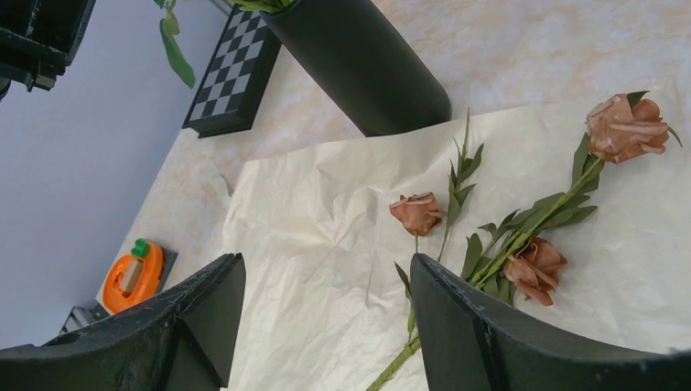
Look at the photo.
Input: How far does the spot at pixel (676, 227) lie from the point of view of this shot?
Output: 28.3 cm
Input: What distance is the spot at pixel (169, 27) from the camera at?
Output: 24.1 cm
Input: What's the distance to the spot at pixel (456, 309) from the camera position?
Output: 9.5 cm
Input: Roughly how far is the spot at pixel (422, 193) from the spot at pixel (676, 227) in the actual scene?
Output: 19.1 cm
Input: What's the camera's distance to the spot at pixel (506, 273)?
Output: 31.3 cm
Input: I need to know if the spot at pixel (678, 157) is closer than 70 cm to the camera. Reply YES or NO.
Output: YES
